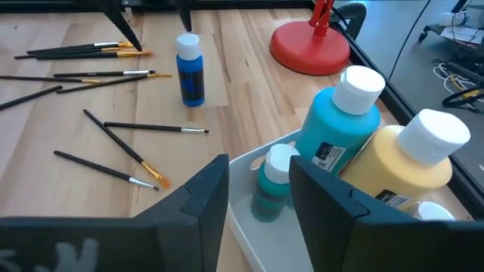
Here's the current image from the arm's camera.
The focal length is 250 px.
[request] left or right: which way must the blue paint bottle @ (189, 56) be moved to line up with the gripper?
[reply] right
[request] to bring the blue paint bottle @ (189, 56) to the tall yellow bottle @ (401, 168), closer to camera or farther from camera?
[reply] closer
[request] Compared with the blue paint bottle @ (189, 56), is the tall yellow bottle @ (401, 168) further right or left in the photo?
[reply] right
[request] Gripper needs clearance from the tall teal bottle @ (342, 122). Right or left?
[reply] left
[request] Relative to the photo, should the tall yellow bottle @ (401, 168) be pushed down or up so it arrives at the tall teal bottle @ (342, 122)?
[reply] up
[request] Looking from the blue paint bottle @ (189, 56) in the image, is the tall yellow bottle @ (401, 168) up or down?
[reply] down
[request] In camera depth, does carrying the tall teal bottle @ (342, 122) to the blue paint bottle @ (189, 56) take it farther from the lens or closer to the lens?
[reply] farther
